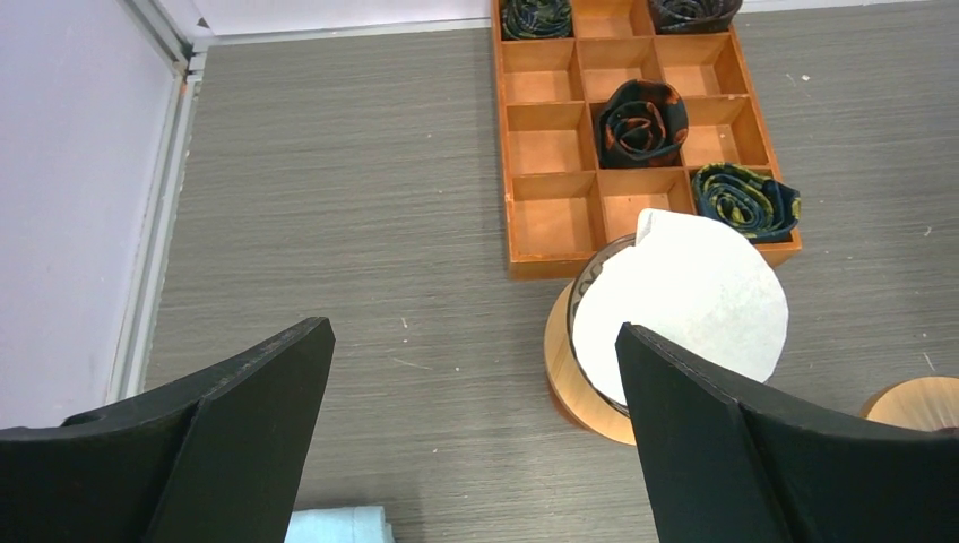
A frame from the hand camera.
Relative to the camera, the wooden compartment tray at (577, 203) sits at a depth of 0.501 metres.
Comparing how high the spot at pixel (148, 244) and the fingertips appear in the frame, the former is higher.
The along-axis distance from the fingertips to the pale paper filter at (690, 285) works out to 0.070 metres.
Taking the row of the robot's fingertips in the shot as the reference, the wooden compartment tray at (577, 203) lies above it.
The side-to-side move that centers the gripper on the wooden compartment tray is 0.103 metres right.
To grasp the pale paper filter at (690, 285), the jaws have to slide right.
